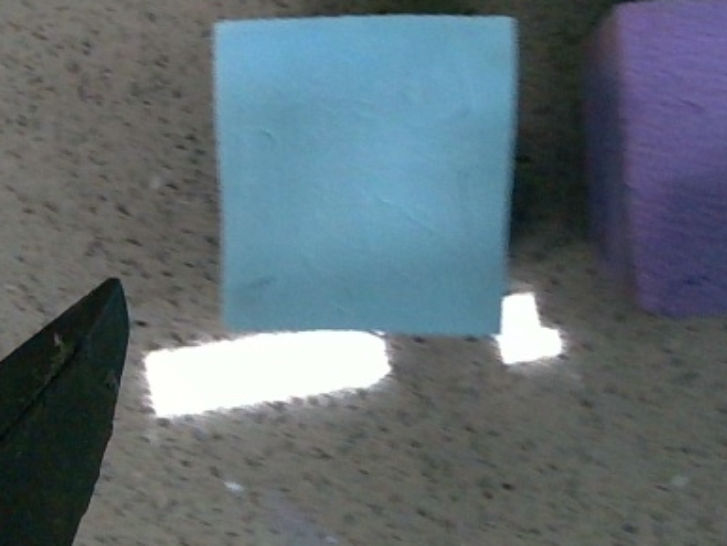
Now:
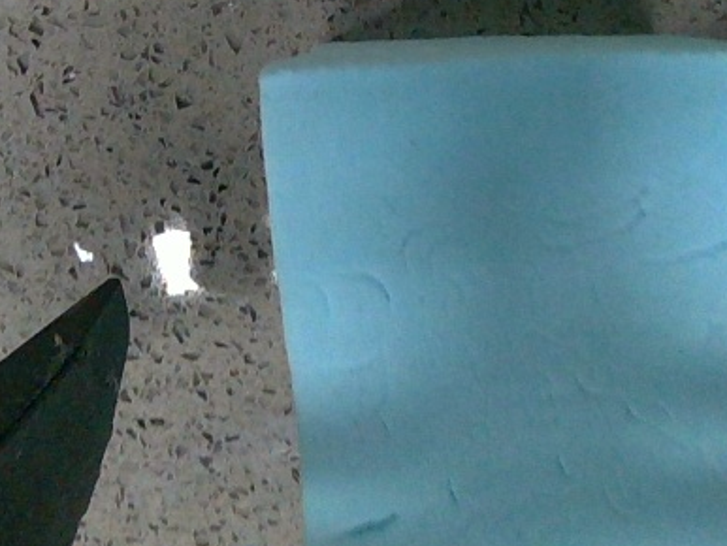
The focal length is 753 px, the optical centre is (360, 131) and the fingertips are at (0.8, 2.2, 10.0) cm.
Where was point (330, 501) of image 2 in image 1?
[239, 265]
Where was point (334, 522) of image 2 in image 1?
[241, 279]
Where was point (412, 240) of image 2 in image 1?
[289, 112]
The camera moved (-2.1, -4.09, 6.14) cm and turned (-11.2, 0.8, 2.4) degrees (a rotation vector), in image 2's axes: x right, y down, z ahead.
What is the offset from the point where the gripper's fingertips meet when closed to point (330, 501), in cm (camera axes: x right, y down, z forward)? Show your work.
Same point in image 1: (239, 265)
Lens distortion: small
With the camera's turn undone = (239, 265) rotated by (11.2, -0.8, -2.4) degrees = (233, 122)
Shift in y = 122 - 501 = -379 px
Pixels from centre = 122 - 131 = -9 px
Depth = (focal length * move down - pixels from centre * move ahead) / shift = (753 * (-4.09) - (-9) * 6.14) / (-379) = (-3079.77 - (-55.26)) / (-379) = -3024.51 / (-379) = 8.0 cm
Right of the camera = (x - centre x) * depth / focal length = (330 - 360) * 8.0 / 753 = -0.3 cm
Down from the camera = (y - centre y) * depth / focal length = (501 - 131) * 8.0 / 753 = 3.9 cm
Offset = (right, down, depth) - fingertips = (-0.3, 3.9, 8.0) - (0.8, 2.2, 10.0) = (-1.1, 1.7, -2.0) cm
Between the fingers? maybe
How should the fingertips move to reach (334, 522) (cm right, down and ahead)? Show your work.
Same point in image 1: (241, 279)
Lens distortion: small
With the camera's turn undone = (241, 279) rotated by (11.2, -0.8, -2.4) degrees = (236, 135)
Shift in y = 135 - 522 = -387 px
Pixels from centre = 135 - 131 = 4 px
Depth = (focal length * move down - pixels from centre * move ahead) / shift = (753 * (-4.09) - 4 * 6.14) / (-387) = (-3079.77 - 24.56) / (-387) = -3104.33 / (-387) = 8.0 cm
Right of the camera = (x - centre x) * depth / focal length = (334 - 360) * 8.0 / 753 = -0.3 cm
Down from the camera = (y - centre y) * depth / focal length = (522 - 131) * 8.0 / 753 = 4.2 cm
Offset = (right, down, depth) - fingertips = (-0.3, 4.2, 8.0) - (0.8, 2.2, 10.0) = (-1.1, 2.0, -2.0) cm
Between the fingers? maybe
